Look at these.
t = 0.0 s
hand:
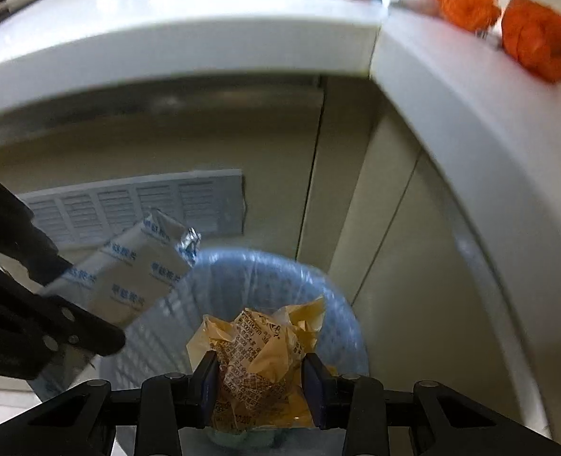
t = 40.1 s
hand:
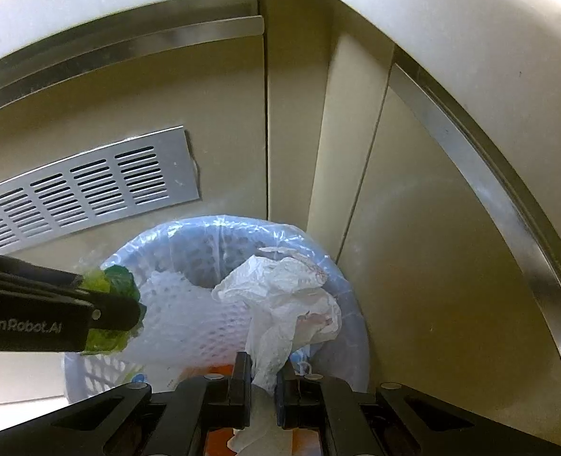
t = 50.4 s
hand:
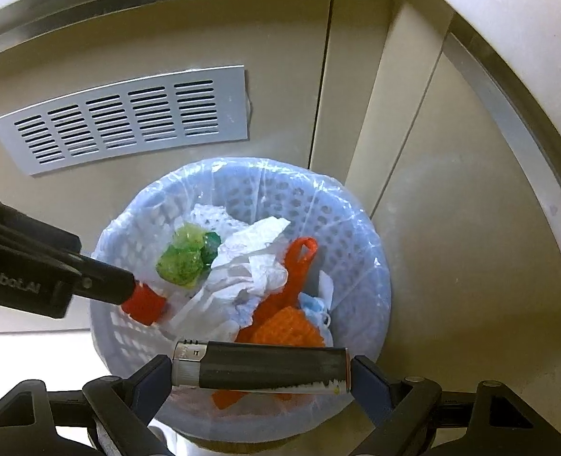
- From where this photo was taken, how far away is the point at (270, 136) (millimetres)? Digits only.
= 316
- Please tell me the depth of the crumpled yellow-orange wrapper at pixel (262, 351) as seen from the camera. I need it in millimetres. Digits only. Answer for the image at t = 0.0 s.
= 123
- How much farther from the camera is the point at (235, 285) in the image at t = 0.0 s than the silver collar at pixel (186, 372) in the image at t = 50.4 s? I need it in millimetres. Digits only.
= 245
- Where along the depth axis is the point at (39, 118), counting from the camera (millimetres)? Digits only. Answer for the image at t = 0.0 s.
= 211
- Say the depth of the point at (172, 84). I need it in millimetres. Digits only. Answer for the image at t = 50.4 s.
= 252
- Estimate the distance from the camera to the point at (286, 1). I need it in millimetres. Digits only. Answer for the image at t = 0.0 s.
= 205
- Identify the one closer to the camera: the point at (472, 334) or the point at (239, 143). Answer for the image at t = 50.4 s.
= point at (472, 334)
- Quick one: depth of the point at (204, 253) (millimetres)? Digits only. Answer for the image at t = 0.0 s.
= 353
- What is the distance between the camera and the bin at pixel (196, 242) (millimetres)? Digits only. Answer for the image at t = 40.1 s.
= 324
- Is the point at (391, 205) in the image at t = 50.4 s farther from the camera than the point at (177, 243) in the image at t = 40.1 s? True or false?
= False
